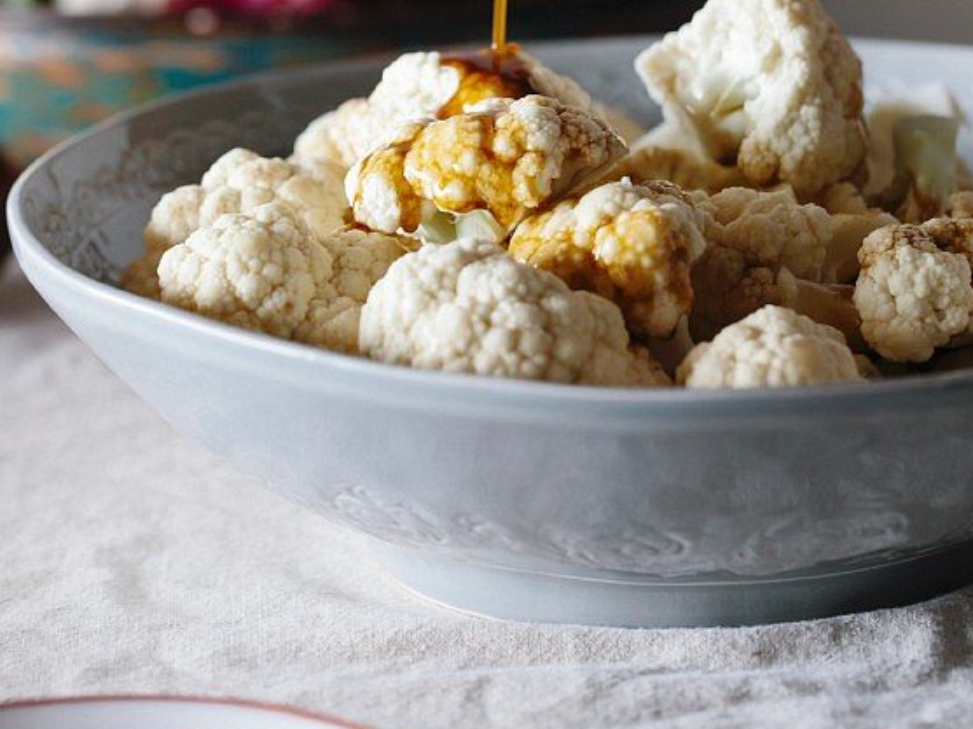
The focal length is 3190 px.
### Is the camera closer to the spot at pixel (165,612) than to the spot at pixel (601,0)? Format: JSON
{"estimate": true}

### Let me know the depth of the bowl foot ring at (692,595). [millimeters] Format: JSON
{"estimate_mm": 644}

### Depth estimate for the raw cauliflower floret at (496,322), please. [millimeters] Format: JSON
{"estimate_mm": 610}

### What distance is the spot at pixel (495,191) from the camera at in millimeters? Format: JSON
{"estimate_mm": 651}

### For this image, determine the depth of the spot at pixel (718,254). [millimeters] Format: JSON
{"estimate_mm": 653}

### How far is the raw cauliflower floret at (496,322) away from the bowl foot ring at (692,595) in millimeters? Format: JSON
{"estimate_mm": 77}

